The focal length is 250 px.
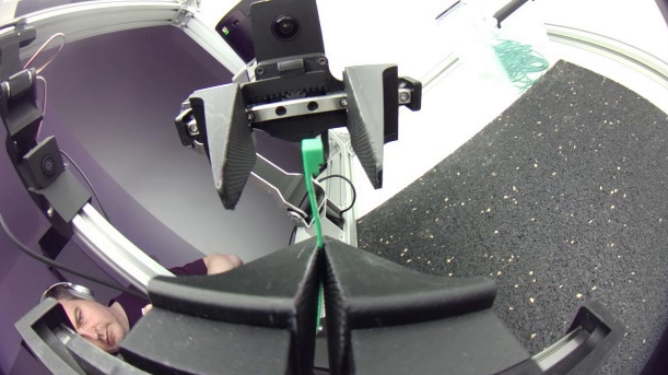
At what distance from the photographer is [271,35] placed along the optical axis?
13.8 centimetres

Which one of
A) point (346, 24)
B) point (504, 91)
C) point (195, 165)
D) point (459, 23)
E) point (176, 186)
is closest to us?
point (504, 91)

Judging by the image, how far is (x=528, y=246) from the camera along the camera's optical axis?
224 millimetres

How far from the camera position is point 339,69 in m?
0.715

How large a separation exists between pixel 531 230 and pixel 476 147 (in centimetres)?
20.5

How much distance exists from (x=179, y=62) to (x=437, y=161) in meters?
2.712

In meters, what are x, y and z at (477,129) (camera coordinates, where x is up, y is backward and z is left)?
(0.112, -0.427, -0.286)

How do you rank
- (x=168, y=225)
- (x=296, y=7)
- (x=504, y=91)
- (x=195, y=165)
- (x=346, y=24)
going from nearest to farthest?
1. (x=296, y=7)
2. (x=504, y=91)
3. (x=346, y=24)
4. (x=168, y=225)
5. (x=195, y=165)

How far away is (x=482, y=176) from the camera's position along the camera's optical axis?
0.347m

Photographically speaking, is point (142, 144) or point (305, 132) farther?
point (142, 144)

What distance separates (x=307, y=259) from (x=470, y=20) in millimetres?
706

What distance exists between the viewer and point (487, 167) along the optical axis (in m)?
0.348

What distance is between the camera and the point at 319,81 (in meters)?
0.148

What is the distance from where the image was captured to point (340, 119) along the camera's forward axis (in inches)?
6.10

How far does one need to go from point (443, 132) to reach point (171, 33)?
3.203m

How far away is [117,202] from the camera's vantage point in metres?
1.031

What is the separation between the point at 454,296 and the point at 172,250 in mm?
1548

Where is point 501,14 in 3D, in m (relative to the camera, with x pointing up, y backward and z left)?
(0.275, -0.260, -0.278)

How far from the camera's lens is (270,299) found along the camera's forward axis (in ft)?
0.127

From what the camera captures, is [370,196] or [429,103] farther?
[429,103]

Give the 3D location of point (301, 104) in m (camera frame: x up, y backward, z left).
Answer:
(0.051, -0.145, 0.020)

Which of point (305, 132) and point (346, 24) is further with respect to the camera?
point (346, 24)

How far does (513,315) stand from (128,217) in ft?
5.362
